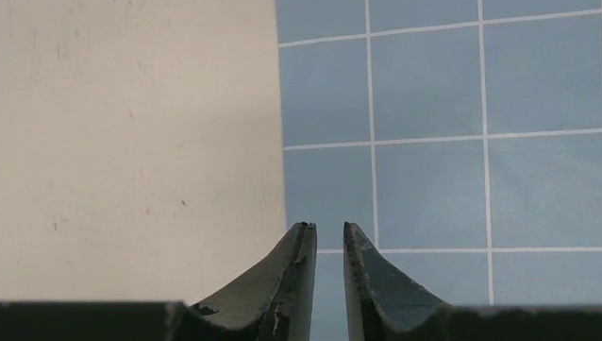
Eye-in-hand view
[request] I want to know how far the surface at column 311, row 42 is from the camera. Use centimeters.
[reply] 32.8 cm.
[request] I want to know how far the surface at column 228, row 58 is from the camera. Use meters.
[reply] 0.349 m.
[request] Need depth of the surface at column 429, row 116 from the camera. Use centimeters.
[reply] The camera is 30.0 cm from the surface at column 429, row 116.
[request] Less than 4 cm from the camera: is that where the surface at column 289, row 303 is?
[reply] No.
